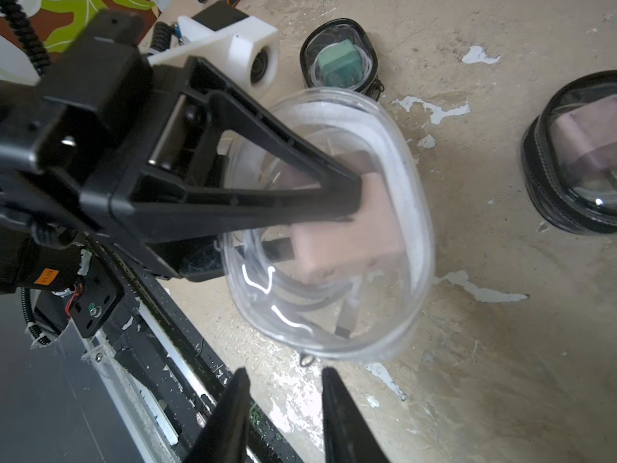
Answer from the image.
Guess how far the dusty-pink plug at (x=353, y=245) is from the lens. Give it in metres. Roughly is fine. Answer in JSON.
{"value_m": 0.10}
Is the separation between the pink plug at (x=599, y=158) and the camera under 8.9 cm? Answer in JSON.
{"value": false}
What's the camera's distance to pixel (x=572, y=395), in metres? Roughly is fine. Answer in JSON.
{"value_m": 0.19}
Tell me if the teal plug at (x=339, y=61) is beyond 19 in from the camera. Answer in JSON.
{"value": false}
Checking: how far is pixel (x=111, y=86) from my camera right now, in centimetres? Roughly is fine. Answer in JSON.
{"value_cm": 7}
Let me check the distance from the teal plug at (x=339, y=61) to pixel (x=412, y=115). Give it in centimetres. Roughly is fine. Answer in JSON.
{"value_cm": 9}
